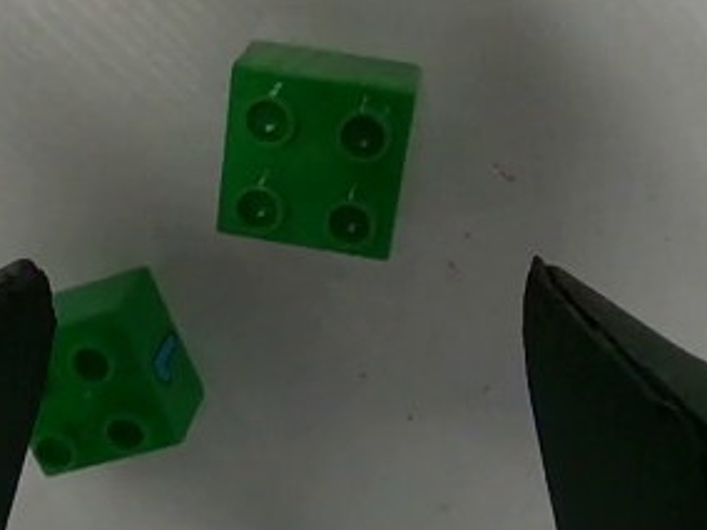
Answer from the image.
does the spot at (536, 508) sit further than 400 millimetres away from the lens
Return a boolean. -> False
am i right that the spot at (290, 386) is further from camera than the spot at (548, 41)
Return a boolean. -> True
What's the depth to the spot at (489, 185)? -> Roughly 186 millimetres from the viewpoint.
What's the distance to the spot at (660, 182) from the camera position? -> It's roughly 182 millimetres from the lens.
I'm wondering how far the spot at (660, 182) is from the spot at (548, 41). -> Roughly 35 millimetres in a straight line.
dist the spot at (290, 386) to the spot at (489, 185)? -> Approximately 61 millimetres.
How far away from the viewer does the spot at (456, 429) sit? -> The camera is 210 millimetres from the spot at (456, 429).
